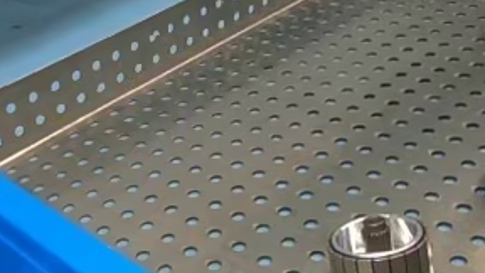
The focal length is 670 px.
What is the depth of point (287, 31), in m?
0.447
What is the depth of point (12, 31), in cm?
53.2
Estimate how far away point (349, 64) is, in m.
0.399
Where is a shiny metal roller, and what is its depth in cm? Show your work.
Position in the image: (379, 253)
Opposite edges: (330, 262), (430, 262)
Apparent size = 430 − 330 = 100 px
Real size ≈ 3.5 cm
Distance from the camera = focal length × real size / apparent size = 670 × 3.5 / 100 = 23.4 cm
